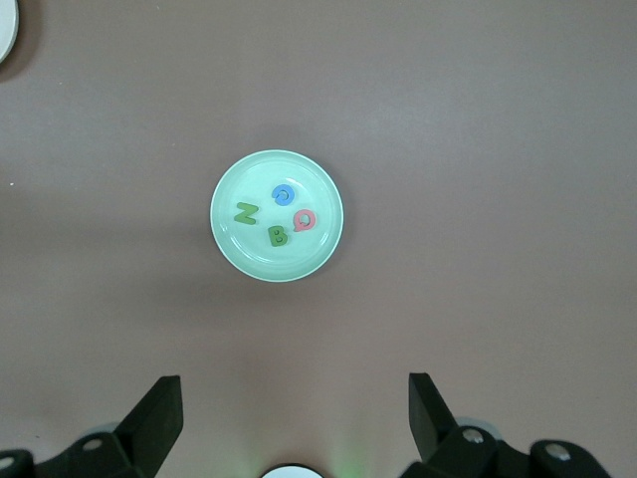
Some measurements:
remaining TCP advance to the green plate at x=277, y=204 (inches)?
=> ~17.3 in.
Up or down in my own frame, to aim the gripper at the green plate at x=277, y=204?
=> Up.
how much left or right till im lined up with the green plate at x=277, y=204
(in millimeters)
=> Left 52 mm.
